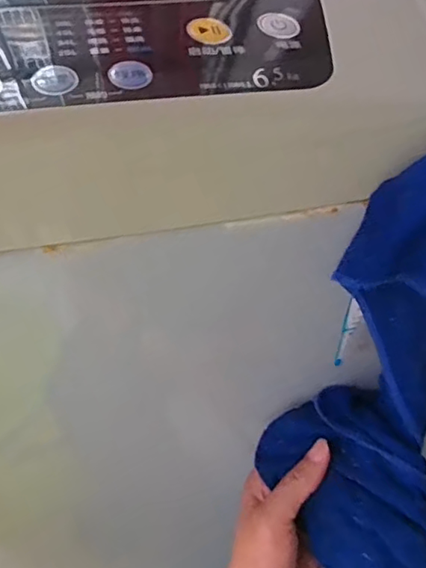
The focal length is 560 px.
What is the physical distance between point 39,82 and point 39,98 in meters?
0.010

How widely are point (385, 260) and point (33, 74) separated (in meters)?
0.200

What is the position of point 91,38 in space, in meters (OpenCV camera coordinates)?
(-0.060, -0.122, 0.277)

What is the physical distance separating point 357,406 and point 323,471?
0.055 m

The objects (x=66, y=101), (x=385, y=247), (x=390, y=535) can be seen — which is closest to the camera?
(x=66, y=101)

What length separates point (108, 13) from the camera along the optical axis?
290mm

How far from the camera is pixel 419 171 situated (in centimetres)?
27.1

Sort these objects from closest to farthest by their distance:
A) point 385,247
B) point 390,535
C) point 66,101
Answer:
1. point 66,101
2. point 385,247
3. point 390,535

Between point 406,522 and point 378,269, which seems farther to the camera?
point 406,522

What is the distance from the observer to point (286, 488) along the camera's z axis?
1.163 ft

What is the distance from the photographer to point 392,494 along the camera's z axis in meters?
0.350

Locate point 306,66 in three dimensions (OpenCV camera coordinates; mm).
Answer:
(48, -112, 280)

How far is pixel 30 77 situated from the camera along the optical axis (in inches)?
10.09

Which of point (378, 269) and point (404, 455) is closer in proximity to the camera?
point (378, 269)

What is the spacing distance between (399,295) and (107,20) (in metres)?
0.222

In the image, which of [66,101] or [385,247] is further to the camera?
[385,247]

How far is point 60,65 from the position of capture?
0.265 meters

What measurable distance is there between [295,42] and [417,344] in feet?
0.625

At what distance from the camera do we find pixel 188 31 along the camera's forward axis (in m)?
0.287

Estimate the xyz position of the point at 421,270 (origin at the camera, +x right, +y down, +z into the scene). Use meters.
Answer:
(0.112, -0.007, 0.293)

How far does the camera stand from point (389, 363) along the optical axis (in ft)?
1.138

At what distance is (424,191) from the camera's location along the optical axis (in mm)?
268

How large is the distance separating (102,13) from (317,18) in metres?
0.119
